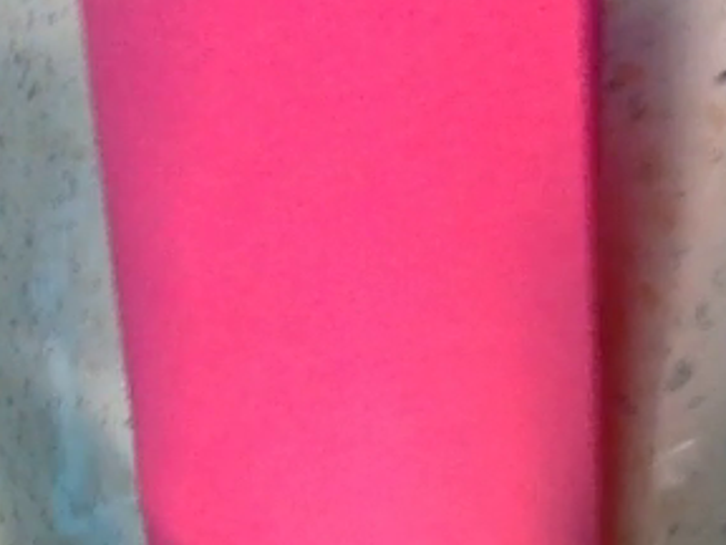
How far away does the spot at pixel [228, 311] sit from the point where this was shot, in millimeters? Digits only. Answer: 138
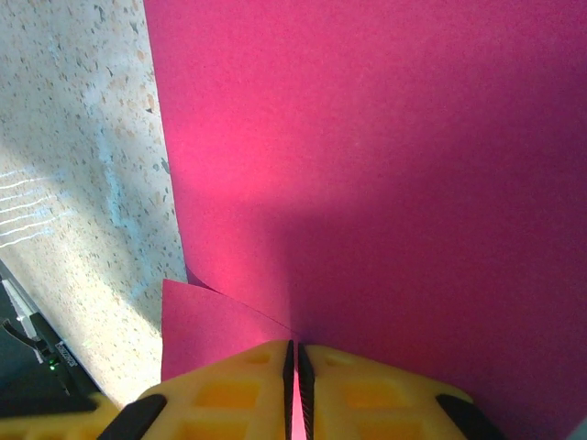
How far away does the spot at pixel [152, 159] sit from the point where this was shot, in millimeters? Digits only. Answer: 109
